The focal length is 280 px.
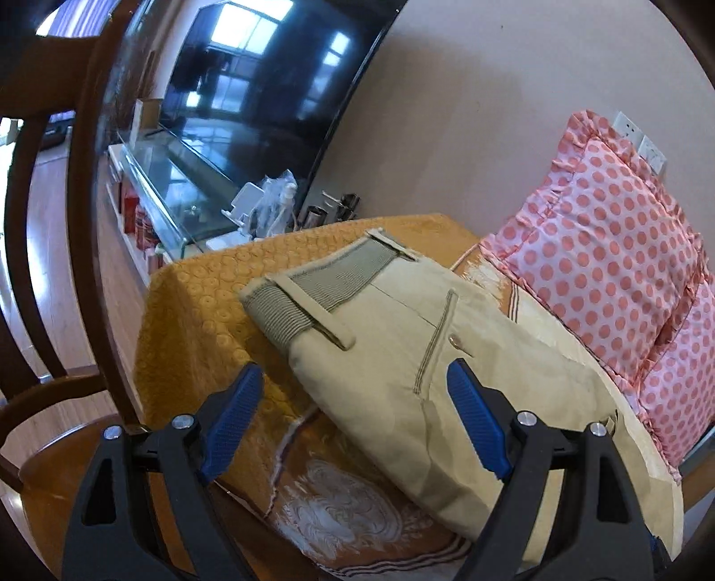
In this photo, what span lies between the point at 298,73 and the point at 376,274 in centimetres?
64.7

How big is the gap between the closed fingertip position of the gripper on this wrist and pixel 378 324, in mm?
33

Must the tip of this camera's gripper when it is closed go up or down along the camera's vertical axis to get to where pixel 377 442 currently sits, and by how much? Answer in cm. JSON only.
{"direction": "down", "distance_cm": 2.5}

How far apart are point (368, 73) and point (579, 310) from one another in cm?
78.4

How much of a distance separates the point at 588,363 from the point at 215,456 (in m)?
0.527

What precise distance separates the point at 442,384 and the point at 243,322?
0.113 m

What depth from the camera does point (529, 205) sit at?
48.1cm

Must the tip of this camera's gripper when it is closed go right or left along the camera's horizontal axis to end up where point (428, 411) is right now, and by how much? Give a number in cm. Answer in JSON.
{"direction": "right", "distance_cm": 3.5}

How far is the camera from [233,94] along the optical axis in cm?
67.0

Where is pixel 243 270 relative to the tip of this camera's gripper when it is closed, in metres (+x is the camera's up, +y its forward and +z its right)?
(0.048, 0.033, -0.071)

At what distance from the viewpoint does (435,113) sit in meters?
0.559

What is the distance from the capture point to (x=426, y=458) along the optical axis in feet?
0.319

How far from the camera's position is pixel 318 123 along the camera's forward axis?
0.548 metres

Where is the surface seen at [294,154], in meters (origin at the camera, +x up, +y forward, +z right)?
(0.334, 0.605, -0.153)

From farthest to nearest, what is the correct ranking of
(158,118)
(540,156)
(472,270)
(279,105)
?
(158,118) → (279,105) → (540,156) → (472,270)

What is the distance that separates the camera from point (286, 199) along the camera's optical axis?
595 mm

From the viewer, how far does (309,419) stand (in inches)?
4.36

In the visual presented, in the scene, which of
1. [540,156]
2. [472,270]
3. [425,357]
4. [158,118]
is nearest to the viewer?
[425,357]

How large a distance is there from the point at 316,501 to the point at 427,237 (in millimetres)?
354

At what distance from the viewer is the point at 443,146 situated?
1.901 feet

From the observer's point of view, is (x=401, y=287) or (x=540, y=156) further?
(x=540, y=156)

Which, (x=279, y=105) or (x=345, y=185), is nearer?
(x=279, y=105)

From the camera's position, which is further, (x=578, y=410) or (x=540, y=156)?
(x=540, y=156)

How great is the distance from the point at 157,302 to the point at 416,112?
69.2cm

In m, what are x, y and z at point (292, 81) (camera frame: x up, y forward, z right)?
(0.539, 0.542, -0.166)

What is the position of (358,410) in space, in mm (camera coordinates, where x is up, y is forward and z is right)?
(-47, 103, 0)

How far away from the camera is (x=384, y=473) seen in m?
0.094
